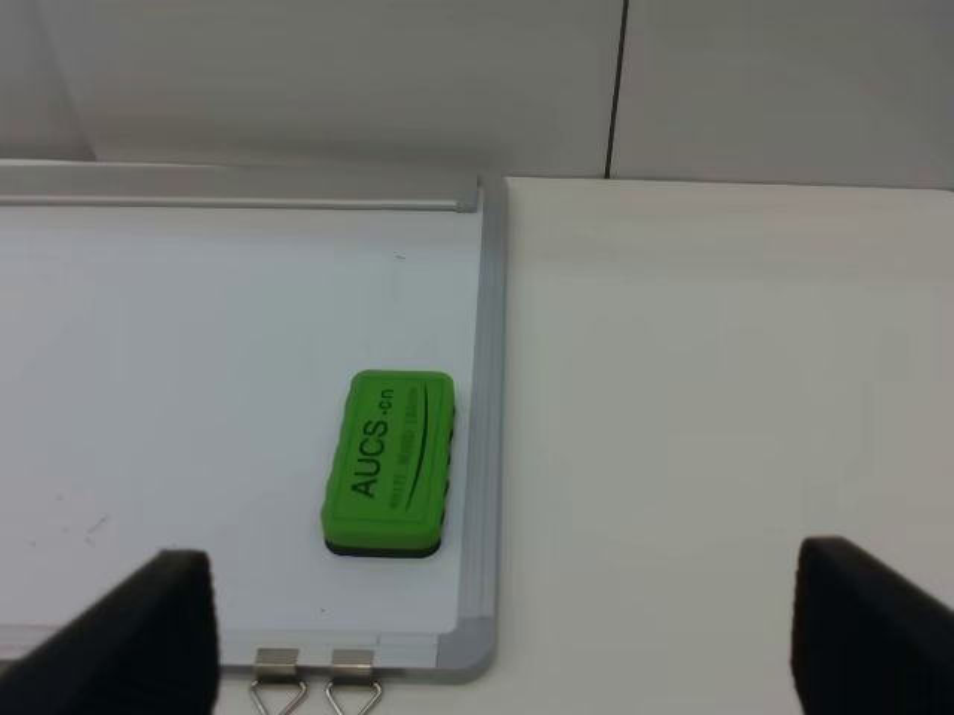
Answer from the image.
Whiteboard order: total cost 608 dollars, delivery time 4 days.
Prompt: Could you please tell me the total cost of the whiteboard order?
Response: 608 dollars

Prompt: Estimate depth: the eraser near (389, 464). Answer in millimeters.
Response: About 448 millimeters.

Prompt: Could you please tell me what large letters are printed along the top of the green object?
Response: AUCS.cn

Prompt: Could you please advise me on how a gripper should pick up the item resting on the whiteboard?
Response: Grip it gently across its two long sides and lift it straight up.

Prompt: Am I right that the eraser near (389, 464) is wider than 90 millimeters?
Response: No.

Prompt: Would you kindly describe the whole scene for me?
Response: A whiteboard with a grey frame lies on a pale surface, with a green board eraser resting on it near its right edge. Two metal clips or rings stick out from the lower edge of the board, and light grey panels stand behind. Dark, blurry gripper fingers show at the bottom corners.

